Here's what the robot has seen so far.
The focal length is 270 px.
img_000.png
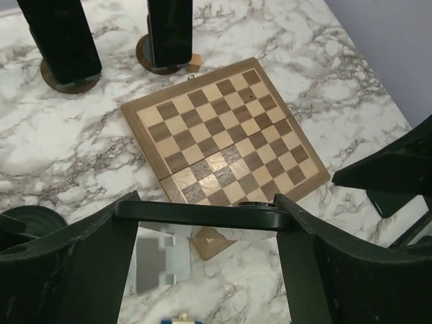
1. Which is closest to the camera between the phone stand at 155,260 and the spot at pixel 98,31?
the phone stand at 155,260
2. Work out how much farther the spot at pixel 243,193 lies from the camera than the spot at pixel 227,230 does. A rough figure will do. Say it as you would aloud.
three hundred forty millimetres
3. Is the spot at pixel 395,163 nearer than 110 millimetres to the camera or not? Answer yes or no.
no
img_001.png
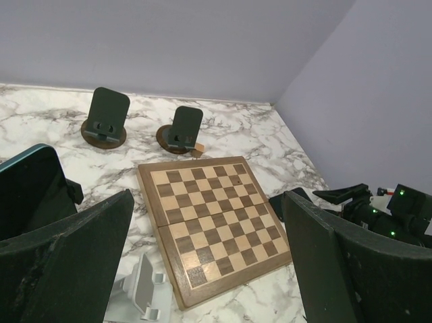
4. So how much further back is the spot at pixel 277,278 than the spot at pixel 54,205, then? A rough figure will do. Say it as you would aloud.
three hundred twelve millimetres
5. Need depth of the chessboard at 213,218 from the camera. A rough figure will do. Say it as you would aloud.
five hundred forty-five millimetres
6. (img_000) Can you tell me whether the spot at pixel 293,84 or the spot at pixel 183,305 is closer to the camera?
the spot at pixel 183,305
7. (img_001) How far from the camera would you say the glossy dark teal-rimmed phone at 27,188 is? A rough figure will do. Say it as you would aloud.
two hundred thirteen millimetres
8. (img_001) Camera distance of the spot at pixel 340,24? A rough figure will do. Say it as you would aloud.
eight hundred twelve millimetres
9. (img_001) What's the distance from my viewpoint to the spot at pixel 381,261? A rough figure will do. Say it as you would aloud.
sixty-one millimetres
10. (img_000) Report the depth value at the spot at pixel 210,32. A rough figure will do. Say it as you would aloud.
five hundred seventy-seven millimetres
